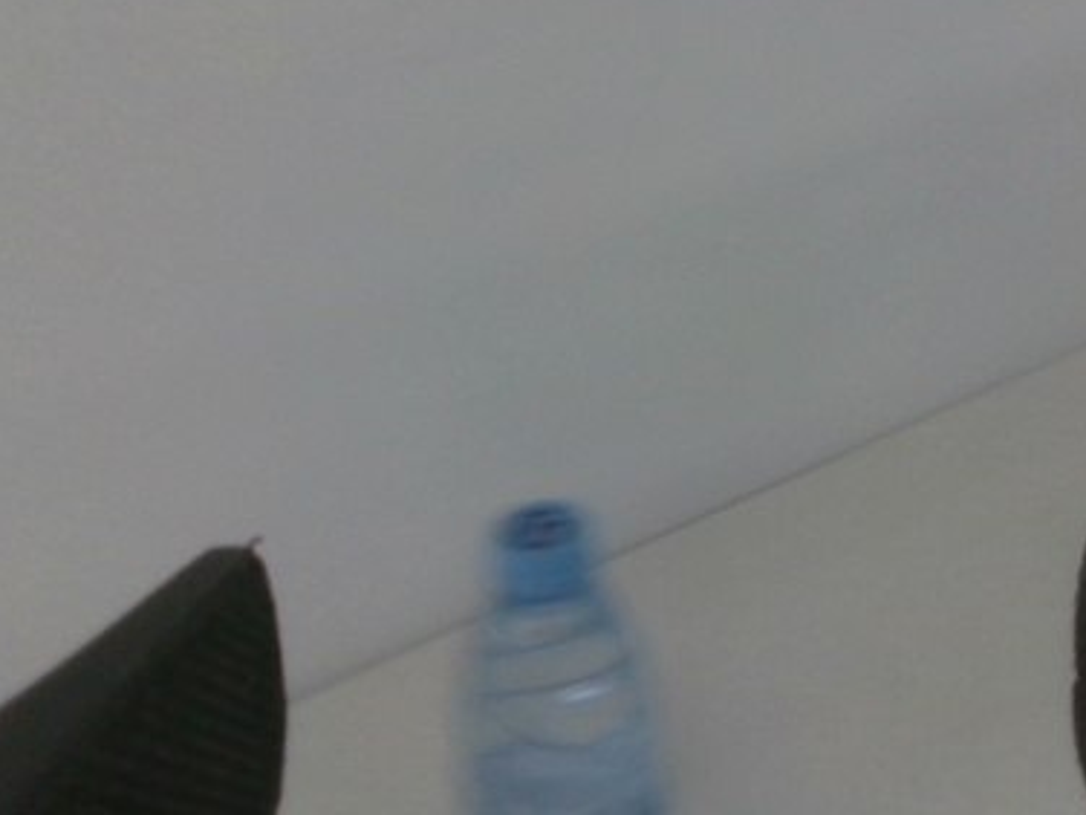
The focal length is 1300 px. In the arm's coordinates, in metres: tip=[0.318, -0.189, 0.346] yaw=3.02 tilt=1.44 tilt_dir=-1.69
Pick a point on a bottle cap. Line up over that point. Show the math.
Bottle cap: pixel (541, 544)
Going straight down, the gripper lands: below the image
Gap right in the image ≈ -0.042 m
Gap up in the image ≈ 0.208 m
Image right, in the arm's axes = (cos(yaw), sin(yaw)) = (cos(3.02), sin(3.02)) = (-0.993, 0.121)
Image up, in the arm's axes = (-sin(yaw), cos(yaw)) = (-0.121, -0.993)
Move = gap right × image right + gap up × image up = -0.042 × (-0.993, 0.121) + 0.208 × (-0.121, -0.993) = (0.017, -0.212) m
New position = tip + move = (0.318, -0.189) + (0.017, -0.212) = (0.335, -0.401) m
Distance to move = √(0.017² + (-0.212)²) = 0.213 m
Lined up before moving (within 0.02 m)? 0.213 ≥ 0.02, so no
